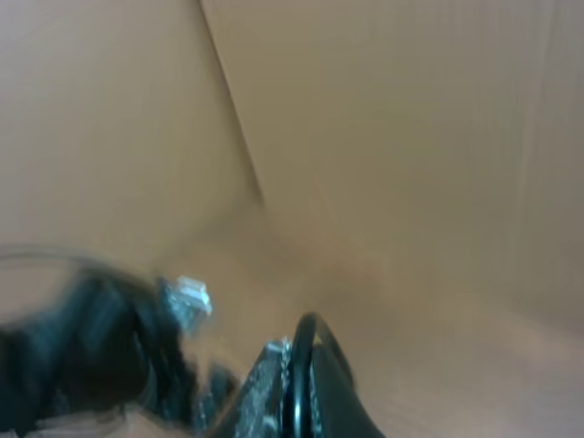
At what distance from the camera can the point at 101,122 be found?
86.6 cm

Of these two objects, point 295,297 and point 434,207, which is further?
point 295,297

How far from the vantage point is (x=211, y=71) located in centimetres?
99.2

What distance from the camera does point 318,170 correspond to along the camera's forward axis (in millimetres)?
897

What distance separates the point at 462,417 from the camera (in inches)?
22.50

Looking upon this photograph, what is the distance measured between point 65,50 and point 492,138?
2.621 feet

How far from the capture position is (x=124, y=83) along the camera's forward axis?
875mm

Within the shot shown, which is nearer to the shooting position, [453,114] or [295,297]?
[453,114]

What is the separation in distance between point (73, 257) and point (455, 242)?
821mm

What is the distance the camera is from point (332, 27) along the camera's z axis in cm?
64.2

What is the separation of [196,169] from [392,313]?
0.625 m

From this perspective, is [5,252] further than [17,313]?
No

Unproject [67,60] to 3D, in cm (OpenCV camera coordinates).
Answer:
(-44.4, -31.5, 79.1)

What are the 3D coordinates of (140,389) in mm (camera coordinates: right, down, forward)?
(-133, 151, 352)

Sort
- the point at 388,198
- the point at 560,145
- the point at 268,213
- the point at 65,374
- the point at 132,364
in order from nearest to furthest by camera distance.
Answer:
the point at 65,374 → the point at 132,364 → the point at 560,145 → the point at 388,198 → the point at 268,213

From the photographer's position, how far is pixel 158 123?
3.120 ft

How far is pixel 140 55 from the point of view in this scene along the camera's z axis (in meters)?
0.877

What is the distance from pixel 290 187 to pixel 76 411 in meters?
0.766

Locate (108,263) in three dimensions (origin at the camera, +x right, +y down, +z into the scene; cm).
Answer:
(-44.3, 10.8, 97.2)

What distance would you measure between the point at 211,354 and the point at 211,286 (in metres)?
0.198

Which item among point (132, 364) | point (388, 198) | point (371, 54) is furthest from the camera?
point (388, 198)

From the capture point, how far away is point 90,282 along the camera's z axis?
1.027 ft

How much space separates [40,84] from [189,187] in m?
0.399
